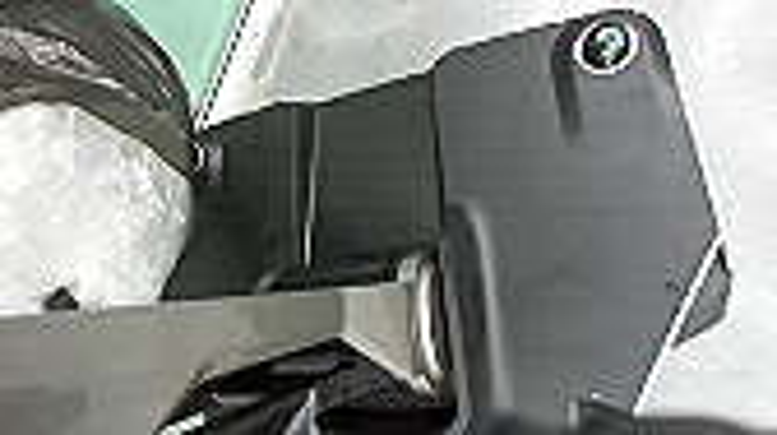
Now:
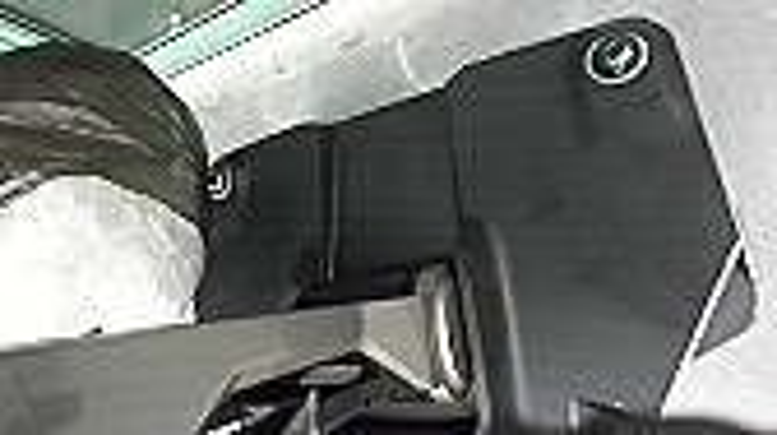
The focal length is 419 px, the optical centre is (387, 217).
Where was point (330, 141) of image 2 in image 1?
[309, 121]
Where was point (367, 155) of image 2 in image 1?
[348, 138]
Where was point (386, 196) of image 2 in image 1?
[366, 181]
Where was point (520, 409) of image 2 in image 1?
[497, 400]
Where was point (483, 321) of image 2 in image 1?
[464, 310]
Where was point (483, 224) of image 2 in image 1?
[466, 212]
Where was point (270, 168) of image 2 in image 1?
[244, 148]
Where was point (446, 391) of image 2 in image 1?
[427, 381]
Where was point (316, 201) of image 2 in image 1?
[293, 183]
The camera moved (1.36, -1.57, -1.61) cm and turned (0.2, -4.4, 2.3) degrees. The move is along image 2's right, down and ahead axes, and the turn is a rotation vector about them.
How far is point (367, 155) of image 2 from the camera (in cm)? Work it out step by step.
In image 1: (348, 138)
Lens distortion: small
Without the rotation = (348, 138) rotated by (-0.2, 4.4, -2.3) degrees = (377, 141)
Disparity in y = 141 - 155 = -14 px
Pixels from centre = 141 - 217 = -76 px
Depth = (focal length * move down - pixels from centre * move ahead) / disparity = (419 * (-1.57) - (-76) * (-1.61)) / (-14) = (-657.83 - 122.36) / (-14) = -780.19 / (-14) = 55.7 cm
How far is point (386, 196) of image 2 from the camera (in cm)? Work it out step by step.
In image 1: (366, 181)
Lens distortion: small
Without the rotation = (366, 181) rotated by (-0.2, 4.4, -2.3) degrees = (397, 183)
Disparity in y = 183 - 196 = -13 px
Pixels from centre = 183 - 217 = -34 px
Depth = (focal length * move down - pixels from centre * move ahead) / disparity = (419 * (-1.57) - (-34) * (-1.61)) / (-13) = (-657.83 - 54.74) / (-13) = -712.57 / (-13) = 54.8 cm
